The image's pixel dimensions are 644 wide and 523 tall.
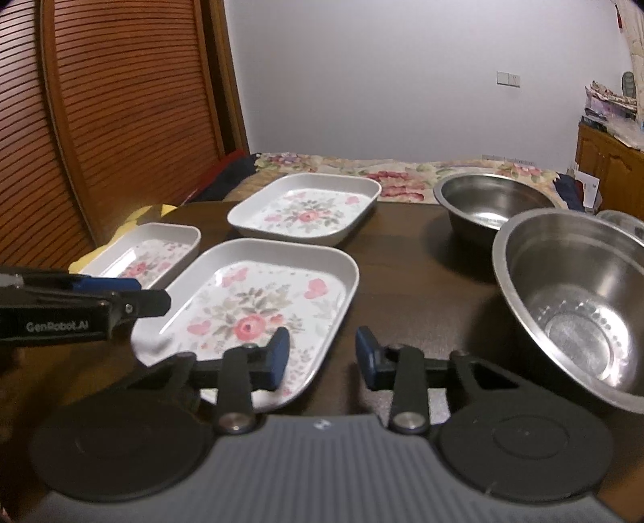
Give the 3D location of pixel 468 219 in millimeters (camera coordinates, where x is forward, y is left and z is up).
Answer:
(208, -110, 35)

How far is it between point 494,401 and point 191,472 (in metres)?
0.067

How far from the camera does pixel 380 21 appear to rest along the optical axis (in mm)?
1416

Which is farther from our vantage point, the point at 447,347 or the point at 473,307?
the point at 473,307

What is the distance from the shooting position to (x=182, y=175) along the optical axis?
0.999 meters

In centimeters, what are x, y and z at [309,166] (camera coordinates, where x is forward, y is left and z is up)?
(128.3, 6.9, 44.0)

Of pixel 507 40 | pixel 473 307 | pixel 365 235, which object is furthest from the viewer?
pixel 507 40

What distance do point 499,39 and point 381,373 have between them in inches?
84.99

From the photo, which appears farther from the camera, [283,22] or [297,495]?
[283,22]

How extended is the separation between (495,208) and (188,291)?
0.310m

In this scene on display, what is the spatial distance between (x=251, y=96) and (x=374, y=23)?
1.076 meters

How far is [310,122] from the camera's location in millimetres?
2000

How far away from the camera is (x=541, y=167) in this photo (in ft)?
5.300

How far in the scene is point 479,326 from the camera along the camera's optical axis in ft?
0.588

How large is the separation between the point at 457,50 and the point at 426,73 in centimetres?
28.1

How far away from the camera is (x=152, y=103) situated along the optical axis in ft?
2.546

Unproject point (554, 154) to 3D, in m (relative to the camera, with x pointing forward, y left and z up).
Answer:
(1.519, -1.615, 0.776)

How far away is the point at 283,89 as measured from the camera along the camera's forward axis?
1893 millimetres

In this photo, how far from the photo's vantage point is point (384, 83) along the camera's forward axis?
66.33 inches

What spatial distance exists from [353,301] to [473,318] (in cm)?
8.8

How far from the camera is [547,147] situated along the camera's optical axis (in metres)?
1.518

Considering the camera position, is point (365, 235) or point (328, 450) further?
point (365, 235)

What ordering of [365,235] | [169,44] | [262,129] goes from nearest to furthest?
1. [365,235]
2. [169,44]
3. [262,129]
